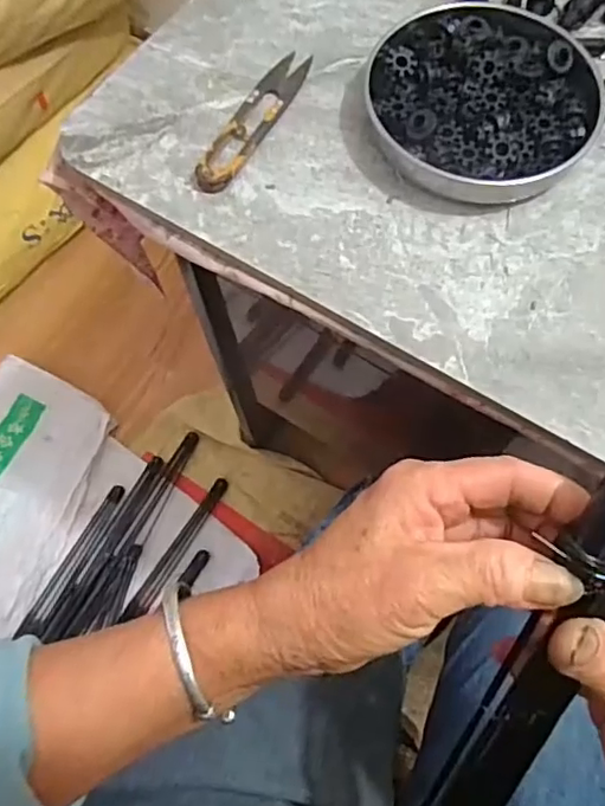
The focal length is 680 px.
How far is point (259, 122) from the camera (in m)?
0.41
